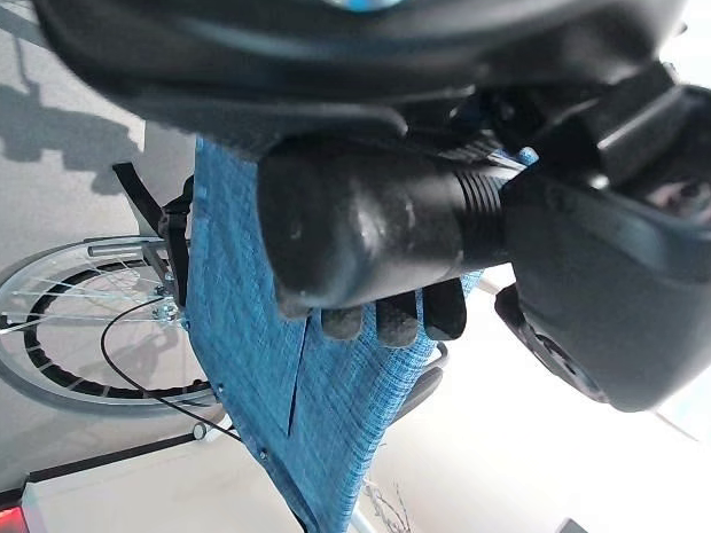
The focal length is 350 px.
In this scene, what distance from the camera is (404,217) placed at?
7.4 centimetres

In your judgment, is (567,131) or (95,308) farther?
(95,308)

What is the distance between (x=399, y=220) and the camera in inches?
2.89

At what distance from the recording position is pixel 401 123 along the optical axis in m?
0.066

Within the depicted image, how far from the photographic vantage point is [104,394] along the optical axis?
1.004m

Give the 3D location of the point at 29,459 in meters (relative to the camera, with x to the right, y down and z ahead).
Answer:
(-0.866, 0.513, 0.940)

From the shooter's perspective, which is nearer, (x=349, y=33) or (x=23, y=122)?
(x=349, y=33)

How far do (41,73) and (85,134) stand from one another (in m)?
0.111

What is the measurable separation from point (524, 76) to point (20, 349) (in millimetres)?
1085

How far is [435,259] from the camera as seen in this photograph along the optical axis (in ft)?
0.269

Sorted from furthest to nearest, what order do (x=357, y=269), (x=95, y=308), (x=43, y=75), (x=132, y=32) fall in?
(x=95, y=308), (x=43, y=75), (x=357, y=269), (x=132, y=32)

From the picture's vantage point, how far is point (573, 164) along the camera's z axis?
0.063 meters

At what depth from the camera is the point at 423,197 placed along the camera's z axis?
0.078 m

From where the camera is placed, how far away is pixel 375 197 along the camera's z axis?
0.230ft

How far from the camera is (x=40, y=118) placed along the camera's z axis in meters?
0.646

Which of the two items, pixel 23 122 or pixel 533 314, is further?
pixel 23 122

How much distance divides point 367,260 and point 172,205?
66.9 cm

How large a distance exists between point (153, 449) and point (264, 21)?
1.589m

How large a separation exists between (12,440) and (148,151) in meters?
0.802

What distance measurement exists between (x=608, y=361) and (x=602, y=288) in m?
0.017

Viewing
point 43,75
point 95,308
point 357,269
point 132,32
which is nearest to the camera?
point 132,32

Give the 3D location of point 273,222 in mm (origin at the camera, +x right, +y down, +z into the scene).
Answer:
(-19, -10, 81)

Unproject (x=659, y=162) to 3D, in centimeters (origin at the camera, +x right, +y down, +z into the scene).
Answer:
(5.5, -1.9, 6.0)
